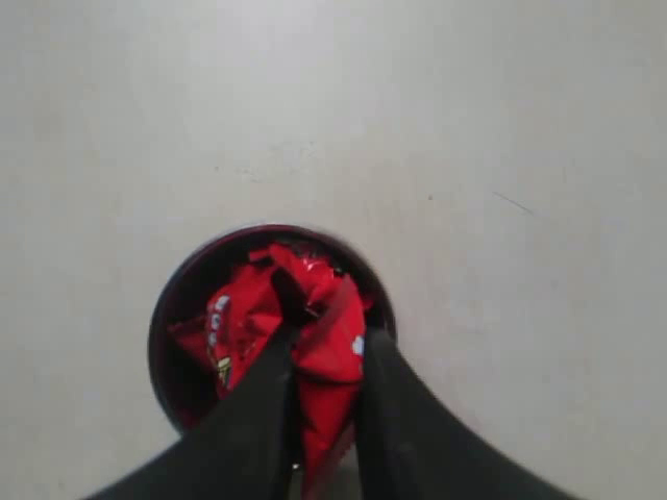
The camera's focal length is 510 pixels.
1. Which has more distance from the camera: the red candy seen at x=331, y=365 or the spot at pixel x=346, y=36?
spot at pixel x=346, y=36
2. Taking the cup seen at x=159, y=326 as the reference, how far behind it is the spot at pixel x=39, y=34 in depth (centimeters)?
9.2
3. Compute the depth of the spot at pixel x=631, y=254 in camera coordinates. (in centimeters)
22.2
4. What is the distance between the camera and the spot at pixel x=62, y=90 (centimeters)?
23.1
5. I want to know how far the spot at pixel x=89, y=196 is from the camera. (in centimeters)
22.5
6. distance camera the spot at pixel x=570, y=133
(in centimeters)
22.9
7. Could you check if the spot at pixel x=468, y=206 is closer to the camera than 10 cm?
no
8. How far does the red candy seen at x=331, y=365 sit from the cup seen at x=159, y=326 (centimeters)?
6.3
